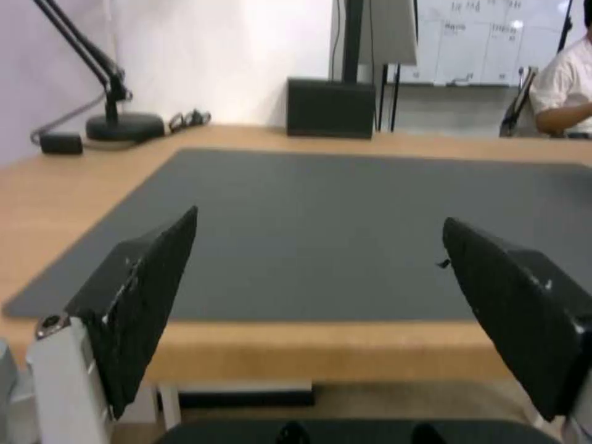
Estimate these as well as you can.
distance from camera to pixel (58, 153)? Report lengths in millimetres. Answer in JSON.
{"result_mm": 496}
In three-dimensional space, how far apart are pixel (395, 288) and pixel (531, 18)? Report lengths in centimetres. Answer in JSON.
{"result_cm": 352.8}
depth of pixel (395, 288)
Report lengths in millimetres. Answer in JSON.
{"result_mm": 252}
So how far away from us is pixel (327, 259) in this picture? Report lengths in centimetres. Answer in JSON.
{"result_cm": 27.8}
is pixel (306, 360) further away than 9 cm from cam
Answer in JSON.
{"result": true}
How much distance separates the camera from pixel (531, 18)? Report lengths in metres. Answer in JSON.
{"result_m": 2.713}
